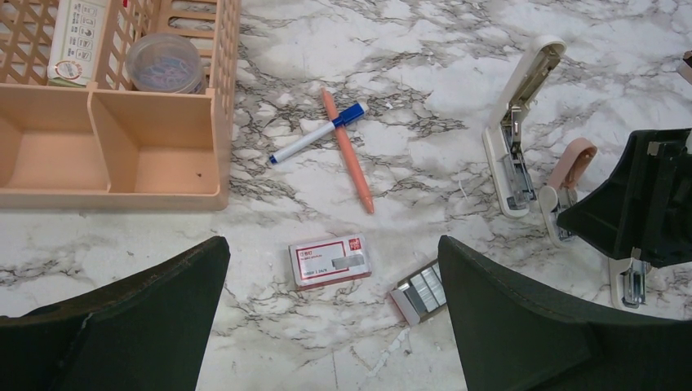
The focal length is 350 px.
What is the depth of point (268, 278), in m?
0.312
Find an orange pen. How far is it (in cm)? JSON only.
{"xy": [342, 138], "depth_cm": 35.4}
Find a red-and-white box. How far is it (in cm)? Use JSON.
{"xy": [330, 261], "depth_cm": 31.0}
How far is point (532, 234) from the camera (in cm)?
36.9
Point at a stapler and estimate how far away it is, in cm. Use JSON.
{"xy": [539, 61], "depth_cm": 31.1}
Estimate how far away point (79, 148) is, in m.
0.294
